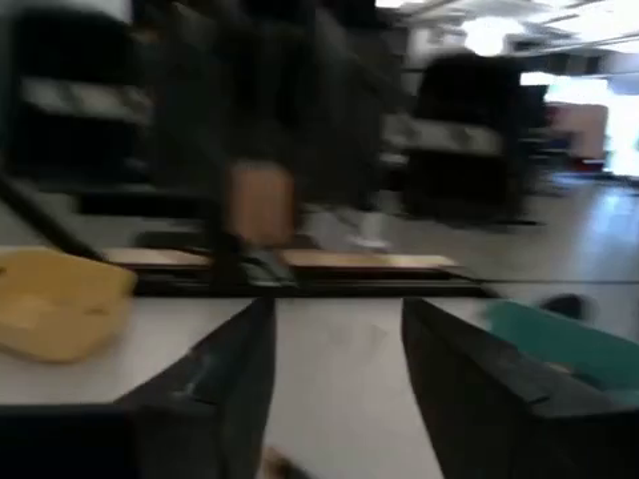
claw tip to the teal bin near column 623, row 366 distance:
0.423 m
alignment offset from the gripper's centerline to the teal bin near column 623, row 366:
0.292 m to the right; 0.193 m down
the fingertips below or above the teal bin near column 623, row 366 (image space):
above
